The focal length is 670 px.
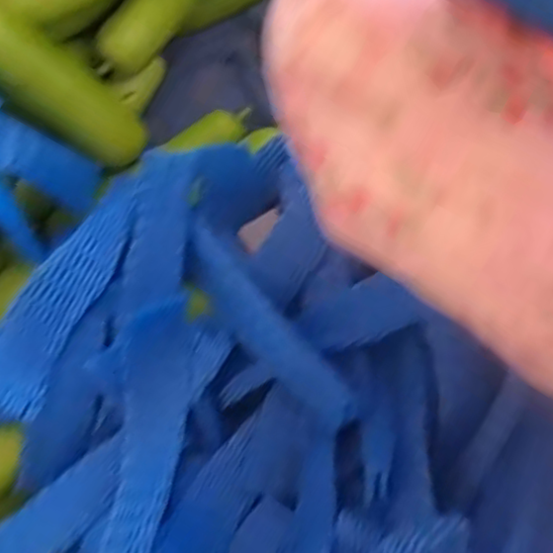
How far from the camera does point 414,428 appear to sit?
19.20 inches

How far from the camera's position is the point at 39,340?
561 millimetres

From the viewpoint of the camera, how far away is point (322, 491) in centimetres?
52.6

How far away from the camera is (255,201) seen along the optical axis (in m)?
0.62

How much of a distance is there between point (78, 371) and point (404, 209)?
351 mm

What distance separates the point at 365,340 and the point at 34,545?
281mm

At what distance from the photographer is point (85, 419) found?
58.2 centimetres

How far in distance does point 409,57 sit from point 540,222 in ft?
0.34

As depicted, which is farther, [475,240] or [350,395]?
[350,395]

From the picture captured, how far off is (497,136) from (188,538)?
1.247 feet

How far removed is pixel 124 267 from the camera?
0.61 m

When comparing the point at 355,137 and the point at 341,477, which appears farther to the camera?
the point at 341,477

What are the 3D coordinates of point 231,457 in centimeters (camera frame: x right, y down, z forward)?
(-3.3, 14.6, 58.3)

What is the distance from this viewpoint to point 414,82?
29.3 centimetres

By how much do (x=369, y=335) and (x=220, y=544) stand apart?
0.614ft

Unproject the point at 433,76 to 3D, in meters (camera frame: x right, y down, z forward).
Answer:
(0.070, -0.089, 0.288)

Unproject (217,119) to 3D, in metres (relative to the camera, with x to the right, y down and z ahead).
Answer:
(-0.057, -0.156, 0.665)

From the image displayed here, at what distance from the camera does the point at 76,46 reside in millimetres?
649

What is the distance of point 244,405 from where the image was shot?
0.61 meters

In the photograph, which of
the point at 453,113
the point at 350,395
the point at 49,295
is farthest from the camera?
the point at 49,295

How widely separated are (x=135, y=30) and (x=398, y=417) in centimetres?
42.9

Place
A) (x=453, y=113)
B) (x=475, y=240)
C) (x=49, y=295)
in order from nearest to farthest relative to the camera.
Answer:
(x=453, y=113)
(x=475, y=240)
(x=49, y=295)

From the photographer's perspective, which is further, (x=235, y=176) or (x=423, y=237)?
(x=235, y=176)
